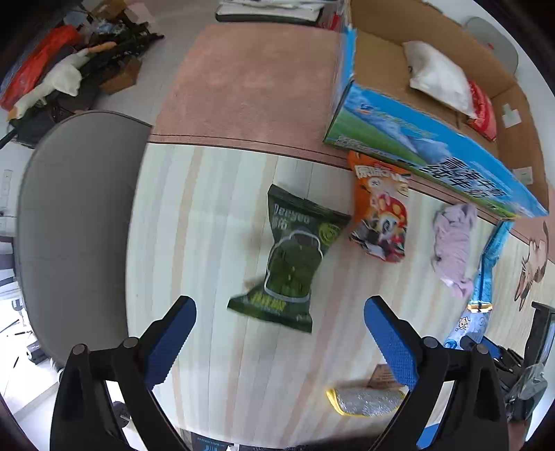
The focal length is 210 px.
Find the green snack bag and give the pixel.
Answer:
(295, 257)

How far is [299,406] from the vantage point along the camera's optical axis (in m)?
0.215

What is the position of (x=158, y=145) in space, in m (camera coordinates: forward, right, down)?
(0.206, -0.143, -0.106)

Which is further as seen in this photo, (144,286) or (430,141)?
(144,286)

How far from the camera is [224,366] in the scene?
21.3cm

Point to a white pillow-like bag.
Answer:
[437,76]

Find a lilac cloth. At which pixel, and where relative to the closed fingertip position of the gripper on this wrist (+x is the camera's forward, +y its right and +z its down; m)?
[453,243], offset (0.074, 0.221, -0.025)

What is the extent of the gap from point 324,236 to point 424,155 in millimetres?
120

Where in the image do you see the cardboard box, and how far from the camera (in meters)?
(434, 153), 0.135 meters

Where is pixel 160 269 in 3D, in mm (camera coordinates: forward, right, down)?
(210, -133, 38)

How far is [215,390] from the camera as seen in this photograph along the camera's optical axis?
8.43 inches

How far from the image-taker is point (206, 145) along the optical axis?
0.207 metres

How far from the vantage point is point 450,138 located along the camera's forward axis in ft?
0.339

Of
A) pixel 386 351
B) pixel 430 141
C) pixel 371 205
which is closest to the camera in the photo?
pixel 386 351

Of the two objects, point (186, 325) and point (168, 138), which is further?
point (168, 138)

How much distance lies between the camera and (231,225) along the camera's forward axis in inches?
8.21

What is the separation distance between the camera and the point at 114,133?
0.617ft

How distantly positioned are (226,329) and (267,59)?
1.078ft

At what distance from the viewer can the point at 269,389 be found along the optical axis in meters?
0.214

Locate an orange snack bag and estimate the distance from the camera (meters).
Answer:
[380, 215], 0.185 meters

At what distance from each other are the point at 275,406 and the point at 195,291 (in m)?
0.185

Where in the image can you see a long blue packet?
[489,264]

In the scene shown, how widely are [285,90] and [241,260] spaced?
0.641 feet
